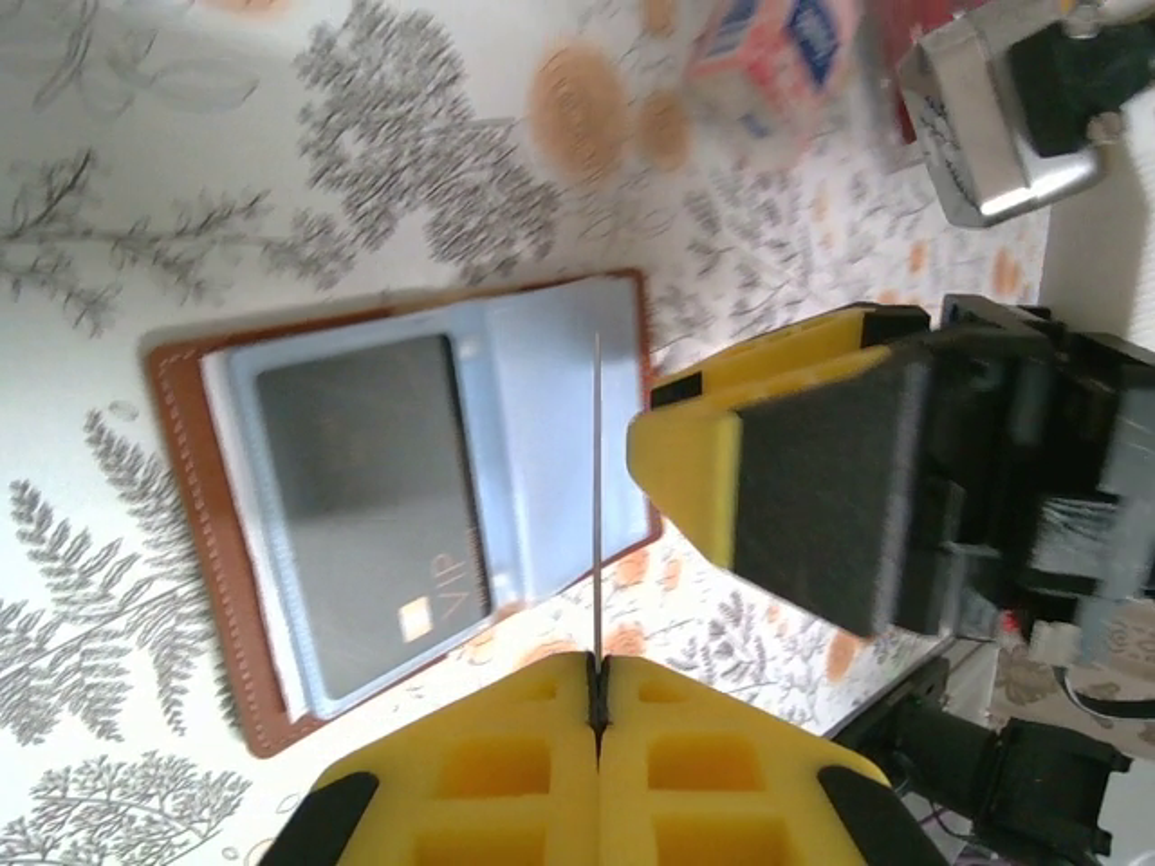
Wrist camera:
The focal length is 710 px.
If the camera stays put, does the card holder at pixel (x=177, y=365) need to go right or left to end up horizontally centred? right
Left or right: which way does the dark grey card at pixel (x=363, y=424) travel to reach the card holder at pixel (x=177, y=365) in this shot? left
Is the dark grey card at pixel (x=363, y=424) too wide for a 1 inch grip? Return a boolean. True
